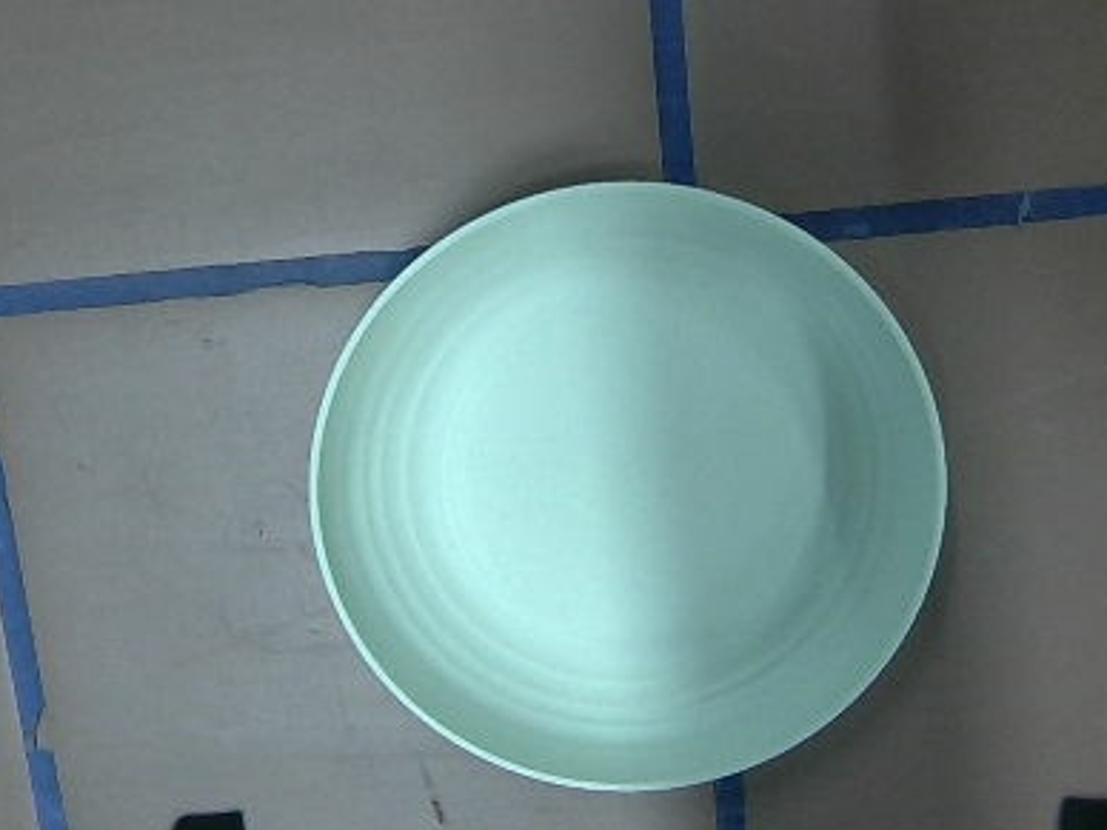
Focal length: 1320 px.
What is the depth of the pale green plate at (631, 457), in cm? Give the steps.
Real size ≈ 19.9 cm
Opposite edges: (312, 486), (942, 486)
Size in pixels = 942 - 312 = 630 px
Depth = focal length * real size / size in pixels = 1320 * 19.9 / 630 = 41.7 cm
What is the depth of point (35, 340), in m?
0.440
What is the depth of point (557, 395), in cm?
43.4
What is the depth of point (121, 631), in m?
0.461
